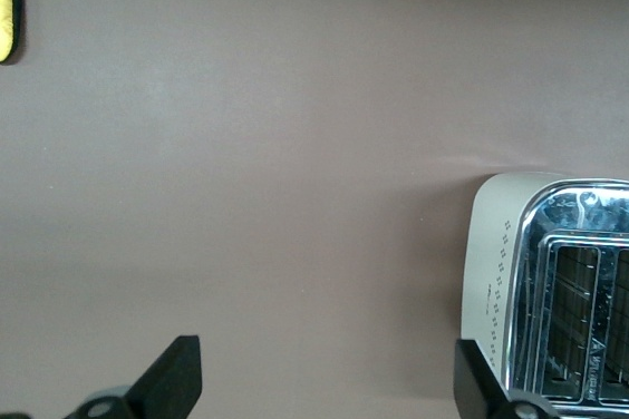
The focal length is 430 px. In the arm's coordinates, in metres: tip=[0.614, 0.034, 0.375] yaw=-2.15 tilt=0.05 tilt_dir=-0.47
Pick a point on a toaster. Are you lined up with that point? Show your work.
Toaster: pixel (578, 262)
Going straight down, the gripper lands at: (350, 220)
Gap right in the picture ≈ 0.205 m
Gap up in the picture ≈ -0.020 m
Picture right, in the arm's axes = (cos(yaw), sin(yaw)) = (cos(-2.15), sin(-2.15)) = (-0.547, -0.837)
Picture up, in the arm's axes = (-sin(yaw), cos(yaw)) = (0.837, -0.547)
Move = gap right × picture right + gap up × picture up = 0.205 × (-0.547, -0.837) + (-0.020) × (0.837, -0.547) = (-0.129, -0.161) m
New position = tip + move = (0.614, 0.034) + (-0.129, -0.161) = (0.485, -0.127) m
Distance to move = √((-0.129)² + (-0.161)²) = 0.206 m
Lined up (within 0.02 m)? 0.206 ≥ 0.02, so no
